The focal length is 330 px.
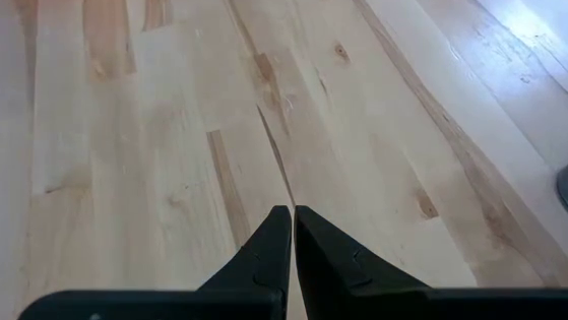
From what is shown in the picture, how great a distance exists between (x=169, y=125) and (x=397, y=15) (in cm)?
22.6

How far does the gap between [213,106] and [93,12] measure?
174 millimetres

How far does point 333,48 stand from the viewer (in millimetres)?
287

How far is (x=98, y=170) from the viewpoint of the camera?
23.1 cm

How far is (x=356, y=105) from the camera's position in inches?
10.18

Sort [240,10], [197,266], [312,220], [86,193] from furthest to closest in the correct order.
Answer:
1. [240,10]
2. [86,193]
3. [197,266]
4. [312,220]

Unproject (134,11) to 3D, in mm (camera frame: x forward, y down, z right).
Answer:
(312, -144, -145)

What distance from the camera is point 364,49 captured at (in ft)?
0.939

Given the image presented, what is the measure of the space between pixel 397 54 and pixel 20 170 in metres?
0.311

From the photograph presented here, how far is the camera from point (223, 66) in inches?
10.94

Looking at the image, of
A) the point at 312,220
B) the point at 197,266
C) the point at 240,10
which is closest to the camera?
the point at 312,220

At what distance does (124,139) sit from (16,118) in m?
0.097

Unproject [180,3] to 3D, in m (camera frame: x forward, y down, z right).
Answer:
(0.317, -0.153, -0.102)

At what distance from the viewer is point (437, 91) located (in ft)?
0.869

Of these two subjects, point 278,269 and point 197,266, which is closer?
point 278,269

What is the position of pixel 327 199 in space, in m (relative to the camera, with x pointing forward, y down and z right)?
(0.222, 0.026, 0.029)

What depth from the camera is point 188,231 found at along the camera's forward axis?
211mm

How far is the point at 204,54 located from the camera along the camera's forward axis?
285mm

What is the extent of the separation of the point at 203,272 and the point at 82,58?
22.3 cm

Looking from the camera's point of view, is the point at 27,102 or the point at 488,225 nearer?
the point at 488,225

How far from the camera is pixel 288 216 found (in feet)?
0.317

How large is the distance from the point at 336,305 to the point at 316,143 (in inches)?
7.15

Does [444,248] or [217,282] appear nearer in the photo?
[217,282]
